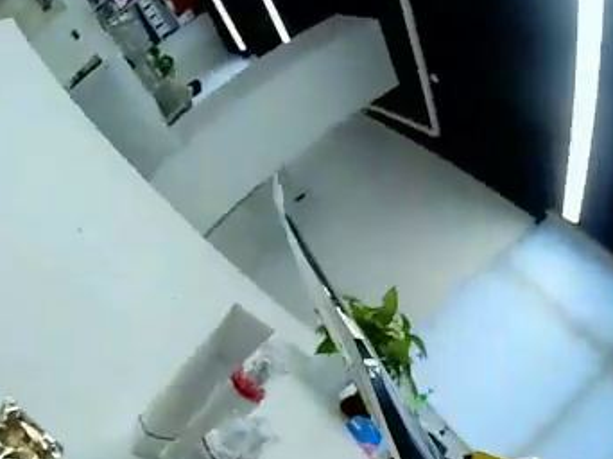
What's the length of the vector from the spot at 205,63 to the spot at 432,372? (in feet) Format: JSON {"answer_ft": 19.1}
If you measured from the camera, would the spot at 432,372 or the spot at 205,63 be closer? Format: JSON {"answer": "spot at 432,372"}
Is the spot at 492,355 at less than 3 feet from the camera? Format: JSON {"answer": false}
how far away is the spot at 187,156 from the camera in this shot
(in feet) Format: JSON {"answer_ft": 9.0}
